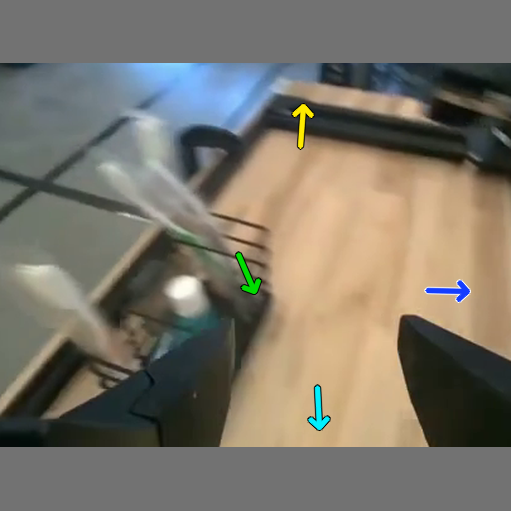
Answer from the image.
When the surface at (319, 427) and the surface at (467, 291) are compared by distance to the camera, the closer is the surface at (319, 427).
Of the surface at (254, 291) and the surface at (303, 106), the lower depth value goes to the surface at (254, 291).
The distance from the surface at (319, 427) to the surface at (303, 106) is 20.2 inches.
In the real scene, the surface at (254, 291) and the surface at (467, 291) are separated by 8.8 inches, point to point.
